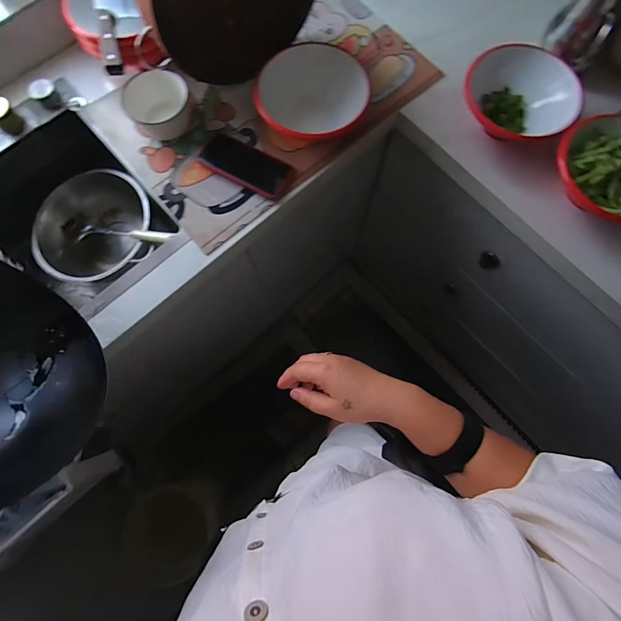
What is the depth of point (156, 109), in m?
0.586
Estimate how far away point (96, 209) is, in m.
0.705
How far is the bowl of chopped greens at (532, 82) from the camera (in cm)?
61.9
